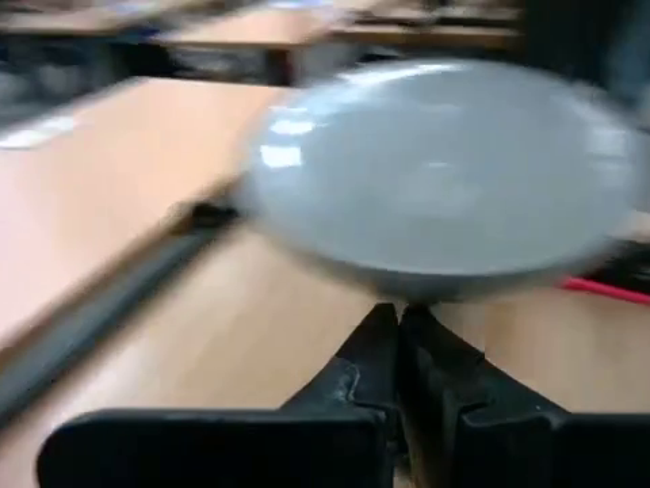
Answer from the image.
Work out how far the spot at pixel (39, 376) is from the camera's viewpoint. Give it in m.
0.459 metres.

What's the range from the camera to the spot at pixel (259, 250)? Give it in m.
0.619 metres.

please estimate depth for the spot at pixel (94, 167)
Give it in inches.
37.4 inches.

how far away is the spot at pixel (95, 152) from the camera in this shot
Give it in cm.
101.4 centimetres.

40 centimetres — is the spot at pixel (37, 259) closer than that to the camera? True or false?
False.

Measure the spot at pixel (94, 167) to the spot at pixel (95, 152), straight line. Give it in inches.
3.3 inches.

